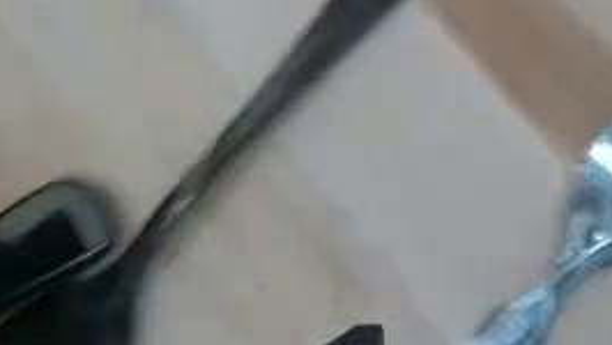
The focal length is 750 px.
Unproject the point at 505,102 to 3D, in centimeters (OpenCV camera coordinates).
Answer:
(4.3, -1.5, 15.8)

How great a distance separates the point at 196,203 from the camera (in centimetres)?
15.0

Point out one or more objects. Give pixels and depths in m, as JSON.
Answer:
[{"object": "white-handled fork", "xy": [587, 251], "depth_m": 0.142}]

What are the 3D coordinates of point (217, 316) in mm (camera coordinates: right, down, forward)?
(-16, 26, 140)

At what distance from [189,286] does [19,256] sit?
0.099ft

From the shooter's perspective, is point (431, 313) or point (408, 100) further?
point (408, 100)

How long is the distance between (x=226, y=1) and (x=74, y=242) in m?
0.062

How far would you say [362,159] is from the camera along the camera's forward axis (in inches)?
6.04

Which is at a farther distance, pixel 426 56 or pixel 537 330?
pixel 426 56

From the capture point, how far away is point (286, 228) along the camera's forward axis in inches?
5.80

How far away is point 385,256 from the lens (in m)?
0.144

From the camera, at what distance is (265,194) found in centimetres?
15.1

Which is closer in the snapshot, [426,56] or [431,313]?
[431,313]

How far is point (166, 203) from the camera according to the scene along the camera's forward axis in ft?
0.492

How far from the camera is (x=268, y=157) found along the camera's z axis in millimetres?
154

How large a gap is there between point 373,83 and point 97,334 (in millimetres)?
73

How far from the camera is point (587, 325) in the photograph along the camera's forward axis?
0.446ft
